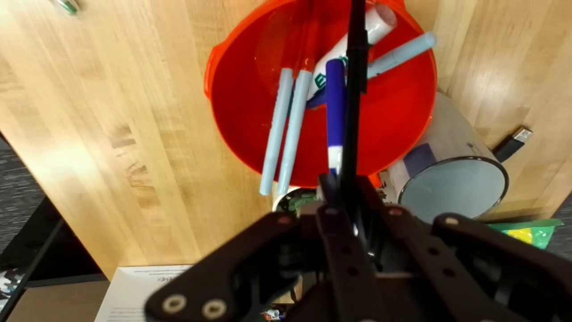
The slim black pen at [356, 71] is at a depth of 138 millimetres.
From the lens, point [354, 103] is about 138 millimetres away.
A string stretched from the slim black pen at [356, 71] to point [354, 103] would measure 13 millimetres.
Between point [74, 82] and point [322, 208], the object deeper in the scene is point [74, 82].
